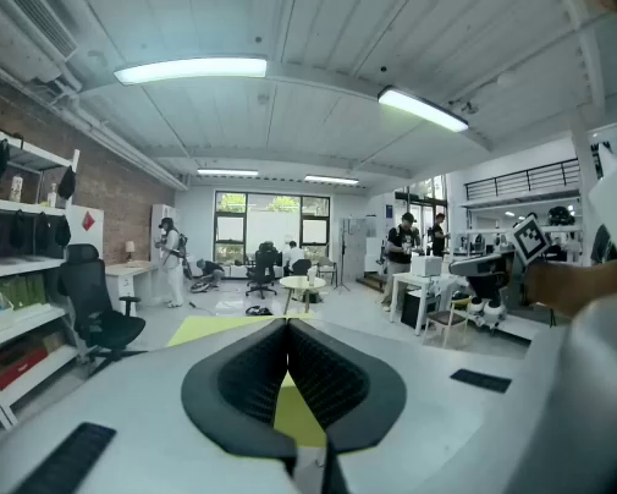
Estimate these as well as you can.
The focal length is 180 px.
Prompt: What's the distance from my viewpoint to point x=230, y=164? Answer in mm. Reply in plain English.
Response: From where the picture was taken, point x=230, y=164 is about 5977 millimetres away.

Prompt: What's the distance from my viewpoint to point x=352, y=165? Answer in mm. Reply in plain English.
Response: From where the picture was taken, point x=352, y=165 is about 5629 millimetres away.

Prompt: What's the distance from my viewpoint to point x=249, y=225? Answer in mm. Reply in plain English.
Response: From where the picture was taken, point x=249, y=225 is about 7747 millimetres away.

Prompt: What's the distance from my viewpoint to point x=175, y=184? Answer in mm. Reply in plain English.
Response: From where the picture was taken, point x=175, y=184 is about 5895 millimetres away.

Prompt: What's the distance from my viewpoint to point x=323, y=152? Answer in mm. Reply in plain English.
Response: From where the picture was taken, point x=323, y=152 is about 5103 millimetres away.

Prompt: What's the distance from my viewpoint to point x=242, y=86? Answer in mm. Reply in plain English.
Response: From where the picture was taken, point x=242, y=86 is about 2324 millimetres away.

